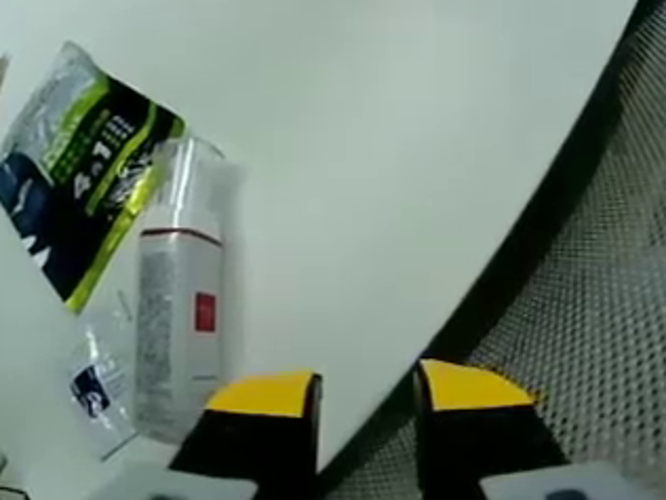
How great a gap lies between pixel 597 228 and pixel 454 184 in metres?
0.062

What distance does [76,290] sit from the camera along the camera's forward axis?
8.20 inches

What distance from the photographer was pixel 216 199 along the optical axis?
7.39 inches

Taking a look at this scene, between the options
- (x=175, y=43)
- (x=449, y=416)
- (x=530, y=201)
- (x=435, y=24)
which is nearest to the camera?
(x=449, y=416)

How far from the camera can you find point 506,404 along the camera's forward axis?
0.289 ft

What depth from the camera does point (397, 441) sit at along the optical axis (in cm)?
15.9

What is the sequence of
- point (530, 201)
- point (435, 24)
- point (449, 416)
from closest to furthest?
point (449, 416) → point (530, 201) → point (435, 24)

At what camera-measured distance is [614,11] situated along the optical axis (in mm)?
163

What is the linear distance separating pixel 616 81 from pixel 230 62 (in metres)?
0.195

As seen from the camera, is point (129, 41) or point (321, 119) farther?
point (129, 41)

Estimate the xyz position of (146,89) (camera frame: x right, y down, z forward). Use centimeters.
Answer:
(-10.9, -8.7, 22.7)

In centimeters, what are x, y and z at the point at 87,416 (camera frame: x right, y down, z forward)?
(-12.6, 9.1, 19.4)

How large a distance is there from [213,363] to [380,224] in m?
0.088

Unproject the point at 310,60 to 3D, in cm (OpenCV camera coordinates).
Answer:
(-1.2, -9.1, 20.0)

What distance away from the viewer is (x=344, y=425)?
0.163 meters

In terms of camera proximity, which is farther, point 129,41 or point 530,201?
point 129,41

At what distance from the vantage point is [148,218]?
17.3 centimetres

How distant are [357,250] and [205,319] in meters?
0.067

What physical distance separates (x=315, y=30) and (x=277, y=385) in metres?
0.173

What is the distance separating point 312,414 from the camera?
9.8cm

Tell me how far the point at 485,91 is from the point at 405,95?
35 mm

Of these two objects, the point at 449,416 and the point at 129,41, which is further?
the point at 129,41

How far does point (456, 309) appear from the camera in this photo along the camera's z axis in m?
0.161
